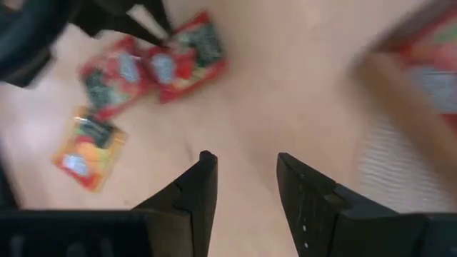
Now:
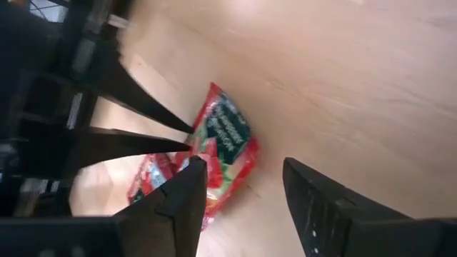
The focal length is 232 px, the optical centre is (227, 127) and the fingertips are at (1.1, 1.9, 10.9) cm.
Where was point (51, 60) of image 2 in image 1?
out of view
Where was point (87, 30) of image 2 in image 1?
out of view
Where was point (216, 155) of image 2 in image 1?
[193, 60]
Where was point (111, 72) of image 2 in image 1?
out of view
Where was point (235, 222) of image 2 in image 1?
[187, 107]
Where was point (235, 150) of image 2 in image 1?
[210, 61]
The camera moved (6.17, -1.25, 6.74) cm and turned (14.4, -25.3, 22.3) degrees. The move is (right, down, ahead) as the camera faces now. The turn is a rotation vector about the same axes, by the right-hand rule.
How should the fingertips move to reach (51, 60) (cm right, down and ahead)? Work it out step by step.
Match in image 1: out of view, so can't triangulate
Depth by eye ~ 11.1 cm
Right of the camera ~ -8.6 cm
Down from the camera ~ -3.2 cm
From the fingertips = (right, down, depth) - fingertips = (-8.6, -3.2, 11.1) - (1.1, 1.9, 10.9) = (-9.7, -5.1, 0.2) cm
Between the fingers? no
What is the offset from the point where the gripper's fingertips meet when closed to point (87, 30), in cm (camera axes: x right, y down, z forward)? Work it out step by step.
Match in image 1: out of view, so can't triangulate
Depth by eye ~ 12.9 cm
Right of the camera ~ -7.9 cm
Down from the camera ~ -5.5 cm
From the fingertips = (right, down, depth) - fingertips = (-7.9, -5.5, 12.9) - (1.1, 1.9, 10.9) = (-9.0, -7.4, 2.0) cm
Between the fingers? no
